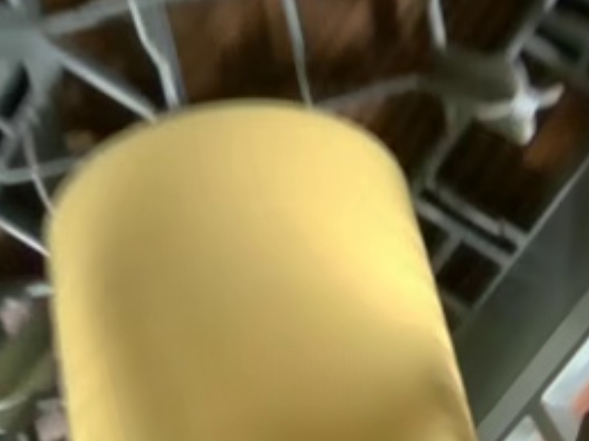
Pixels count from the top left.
Q1. Is the spot at <560, 435> farther from the camera than the spot at <133, 428>, or is it the other way around?
A1. spot at <560, 435>

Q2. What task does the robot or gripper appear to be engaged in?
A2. Handling an object near a wire rack

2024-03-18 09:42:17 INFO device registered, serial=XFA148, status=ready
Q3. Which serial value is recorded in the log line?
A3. XFA148

Q4. Guess how far the yellow cup @ <251, 312> is from the lens. In centimeters, please. Leave out the unit.
A4. 10.8

Q5. What distance is the spot at <453, 430> from the camera at? In centimeters, please. Leave out the unit.
A5. 10.9

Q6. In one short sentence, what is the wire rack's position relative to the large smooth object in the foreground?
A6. The wire rack is behind the large smooth object.

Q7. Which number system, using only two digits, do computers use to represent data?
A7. The binary system

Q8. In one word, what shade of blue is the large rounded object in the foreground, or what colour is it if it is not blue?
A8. Yellow

